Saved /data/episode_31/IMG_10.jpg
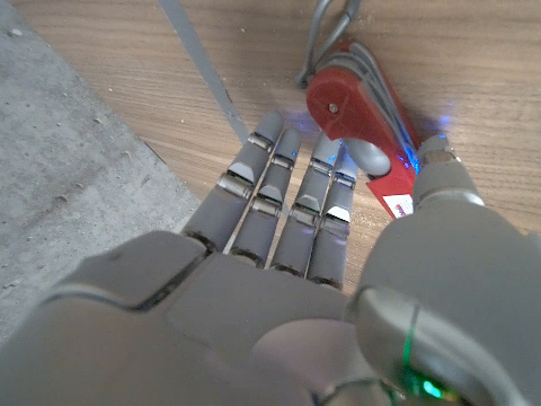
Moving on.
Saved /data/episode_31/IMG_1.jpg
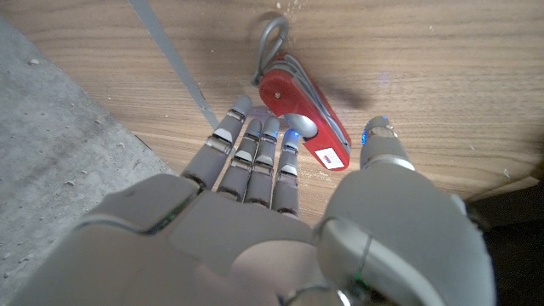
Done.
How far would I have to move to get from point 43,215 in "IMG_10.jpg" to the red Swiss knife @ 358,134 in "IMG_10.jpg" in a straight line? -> 0.368 m
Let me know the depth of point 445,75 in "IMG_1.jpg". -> 0.119 m
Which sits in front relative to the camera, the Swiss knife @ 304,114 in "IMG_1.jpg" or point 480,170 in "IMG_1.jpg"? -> The Swiss knife @ 304,114 in "IMG_1.jpg"
